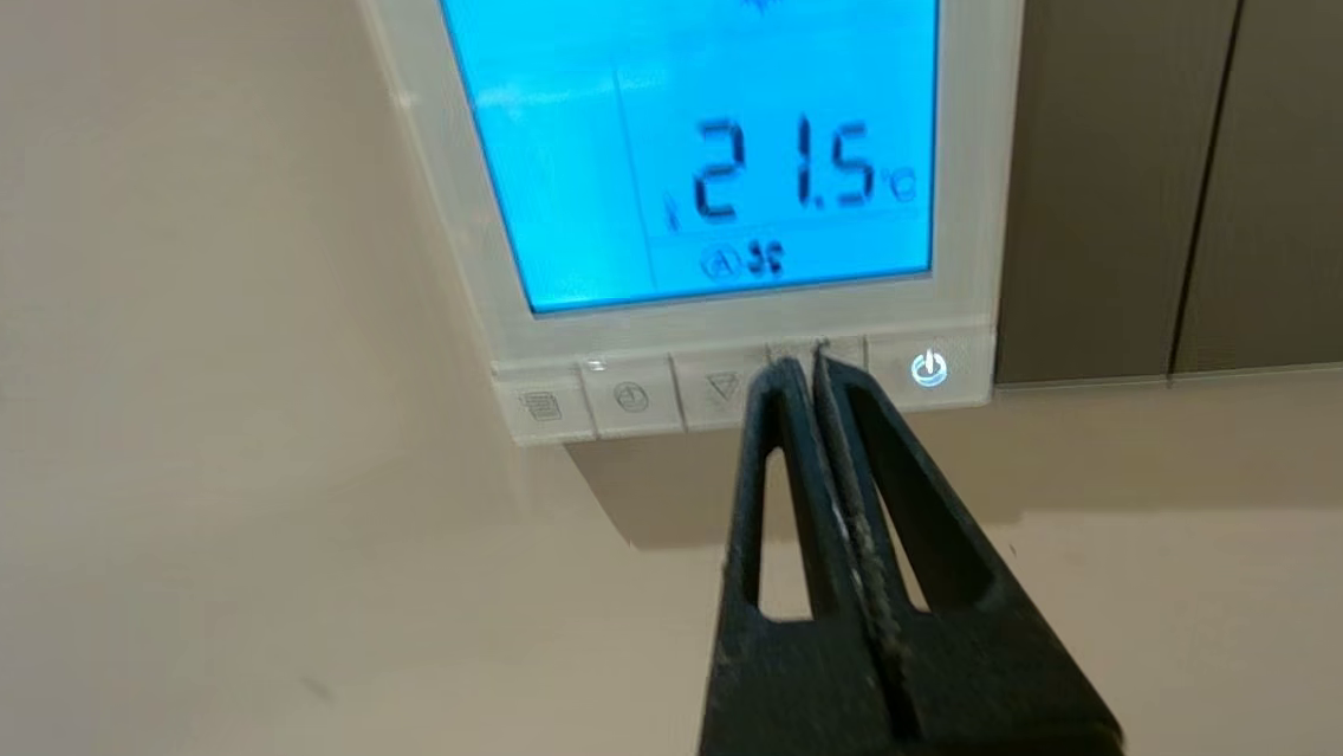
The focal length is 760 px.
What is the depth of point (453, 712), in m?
0.226
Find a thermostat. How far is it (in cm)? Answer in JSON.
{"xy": [713, 159], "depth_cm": 11.3}
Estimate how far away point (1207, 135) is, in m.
0.111
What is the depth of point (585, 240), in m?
0.121
